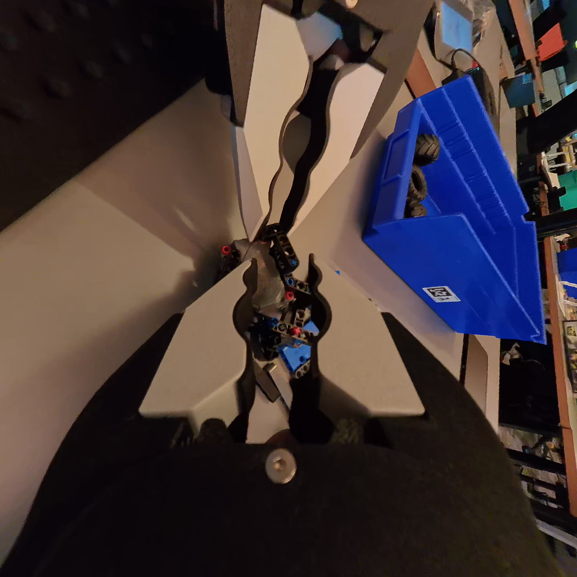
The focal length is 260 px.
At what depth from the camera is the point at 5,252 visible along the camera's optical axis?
11.8 cm

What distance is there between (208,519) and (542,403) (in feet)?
6.72

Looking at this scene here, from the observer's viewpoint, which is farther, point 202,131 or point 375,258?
point 375,258

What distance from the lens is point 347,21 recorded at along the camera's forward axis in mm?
112

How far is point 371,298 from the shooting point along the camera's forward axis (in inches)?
11.63

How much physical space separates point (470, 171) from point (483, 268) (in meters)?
0.20

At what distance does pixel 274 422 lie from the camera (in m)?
0.20

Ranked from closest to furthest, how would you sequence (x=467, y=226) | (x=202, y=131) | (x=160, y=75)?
1. (x=160, y=75)
2. (x=202, y=131)
3. (x=467, y=226)

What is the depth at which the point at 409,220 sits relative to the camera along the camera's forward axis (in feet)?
0.78

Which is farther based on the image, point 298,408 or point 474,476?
point 298,408

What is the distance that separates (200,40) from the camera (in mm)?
181

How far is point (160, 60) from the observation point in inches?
6.30

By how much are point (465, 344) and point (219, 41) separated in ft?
1.71

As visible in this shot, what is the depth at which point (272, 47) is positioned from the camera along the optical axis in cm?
10.3

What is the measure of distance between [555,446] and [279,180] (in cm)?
233.4

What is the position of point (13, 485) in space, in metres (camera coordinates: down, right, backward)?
(0.084, -0.118, -0.111)

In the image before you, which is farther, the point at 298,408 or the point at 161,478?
the point at 298,408

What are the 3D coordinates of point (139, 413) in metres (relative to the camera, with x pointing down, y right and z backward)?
(0.030, -0.035, -0.062)

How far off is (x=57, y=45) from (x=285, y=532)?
210 millimetres

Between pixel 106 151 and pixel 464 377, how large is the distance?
1.731 ft

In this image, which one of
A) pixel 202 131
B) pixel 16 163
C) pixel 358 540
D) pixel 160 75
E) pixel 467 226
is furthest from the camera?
pixel 467 226

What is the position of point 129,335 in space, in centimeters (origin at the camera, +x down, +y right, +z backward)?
(2.6, -8.9, -14.5)

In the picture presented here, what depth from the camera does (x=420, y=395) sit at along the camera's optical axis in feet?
0.22
